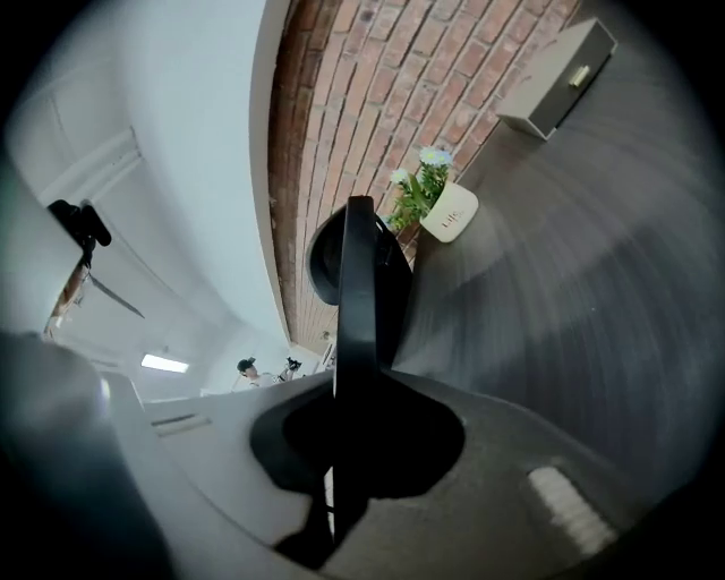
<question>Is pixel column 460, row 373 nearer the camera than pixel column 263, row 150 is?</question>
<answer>Yes</answer>
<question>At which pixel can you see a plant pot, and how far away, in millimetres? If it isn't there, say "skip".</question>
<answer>column 444, row 206, 298 mm</answer>
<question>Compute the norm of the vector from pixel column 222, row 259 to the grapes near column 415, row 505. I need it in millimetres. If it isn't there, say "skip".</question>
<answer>skip</answer>
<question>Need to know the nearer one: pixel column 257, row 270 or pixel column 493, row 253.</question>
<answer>Pixel column 493, row 253</answer>
